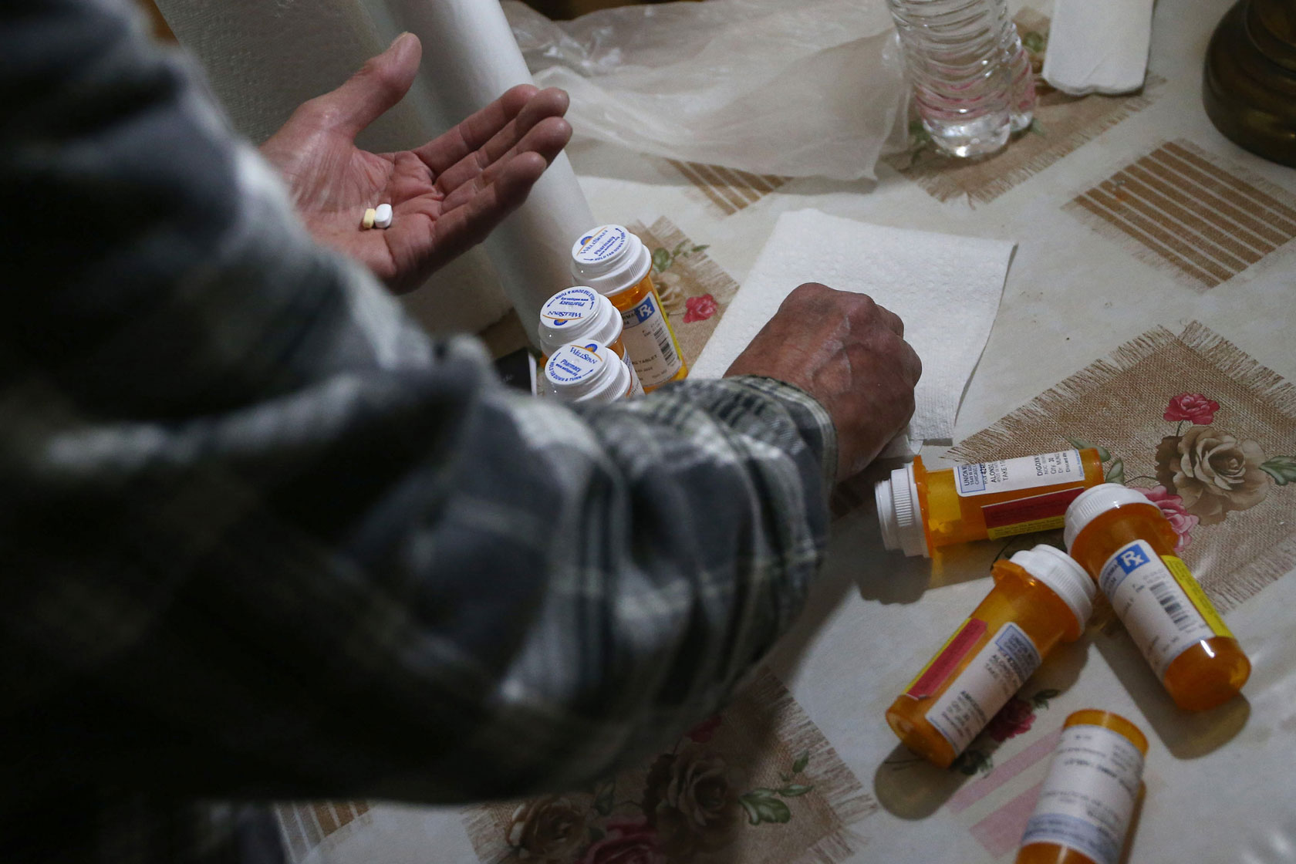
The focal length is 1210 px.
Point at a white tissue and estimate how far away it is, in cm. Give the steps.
Location: (896, 282)
Edge pixels: (748, 278), (994, 314)
Size in the image = sqrt((994 - 748)^2 + (314 - 278)^2) = 249 px
Physical size ≈ 11.8 cm
Depth = focal length * physical size / size in the image = 1210 * 11.8 / 249 = 57.3 cm
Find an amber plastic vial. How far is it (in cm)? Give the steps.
Location: (1156, 595)
Edge pixels: (1086, 491), (1226, 701)
Size in the image = sqrt((1226 - 1086)^2 + (701 - 491)^2) = 252 px
Physical size ≈ 8.6 cm
Depth = focal length * physical size / size in the image = 1210 * 8.6 / 252 = 41.3 cm
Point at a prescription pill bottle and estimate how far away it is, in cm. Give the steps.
Location: (980, 499)
Edge pixels: (879, 520), (1101, 476)
Size in the image = sqrt((1101 - 879)^2 + (520 - 476)^2) = 226 px
Physical size ≈ 8.6 cm
Depth = focal length * physical size / size in the image = 1210 * 8.6 / 226 = 46.0 cm
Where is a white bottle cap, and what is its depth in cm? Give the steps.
Location: (901, 512)
Edge pixels: (893, 470), (909, 555)
Size in the image = sqrt((909 - 893)^2 + (555 - 470)^2) = 86 px
Physical size ≈ 3.3 cm
Depth = focal length * physical size / size in the image = 1210 * 3.3 / 86 = 46.4 cm
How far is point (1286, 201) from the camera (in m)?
0.542
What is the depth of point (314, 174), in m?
0.532
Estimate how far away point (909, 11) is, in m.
0.635
